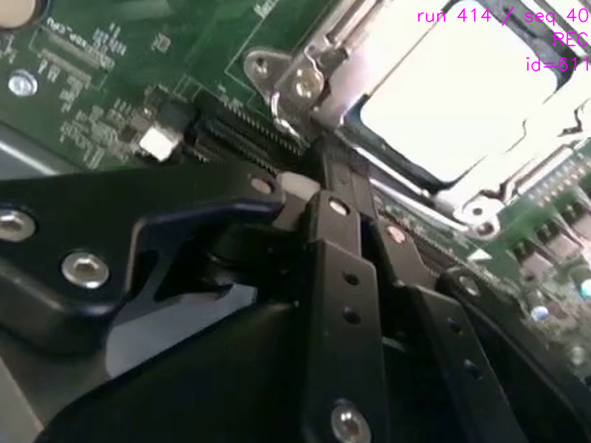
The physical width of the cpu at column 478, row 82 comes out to 4.4 centimeters.
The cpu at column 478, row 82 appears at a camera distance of 14.3 centimeters.
